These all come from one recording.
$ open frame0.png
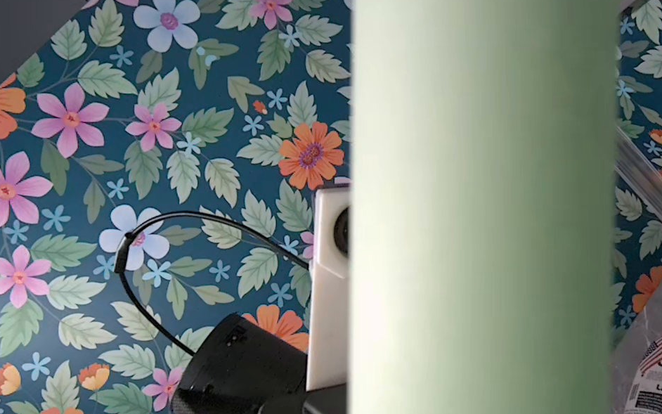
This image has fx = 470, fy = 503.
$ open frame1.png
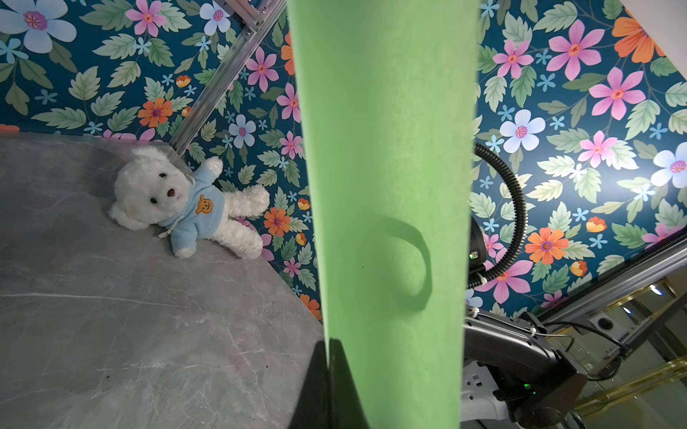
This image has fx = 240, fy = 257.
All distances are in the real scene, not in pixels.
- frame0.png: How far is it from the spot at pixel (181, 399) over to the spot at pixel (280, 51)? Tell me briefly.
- My estimate is 62.8 cm.
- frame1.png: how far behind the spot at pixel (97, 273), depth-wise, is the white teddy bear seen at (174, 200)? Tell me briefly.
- 8.1 cm behind.
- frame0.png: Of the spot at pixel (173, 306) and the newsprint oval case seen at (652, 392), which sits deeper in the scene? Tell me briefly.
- It would be the spot at pixel (173, 306).
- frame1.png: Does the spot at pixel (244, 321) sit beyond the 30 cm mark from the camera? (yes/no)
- Yes
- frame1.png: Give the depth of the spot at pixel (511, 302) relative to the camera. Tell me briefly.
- Around 63.0 cm.
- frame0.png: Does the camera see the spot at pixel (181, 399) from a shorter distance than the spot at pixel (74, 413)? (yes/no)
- Yes
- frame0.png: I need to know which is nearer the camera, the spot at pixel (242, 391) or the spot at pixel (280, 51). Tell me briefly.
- The spot at pixel (242, 391) is nearer the lens.
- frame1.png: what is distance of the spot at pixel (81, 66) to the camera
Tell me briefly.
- It's about 42.7 cm away.
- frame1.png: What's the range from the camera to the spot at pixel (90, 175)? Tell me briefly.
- The depth is 45.9 cm.
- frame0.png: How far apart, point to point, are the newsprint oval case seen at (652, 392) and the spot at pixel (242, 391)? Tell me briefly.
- Looks like 55.2 cm.
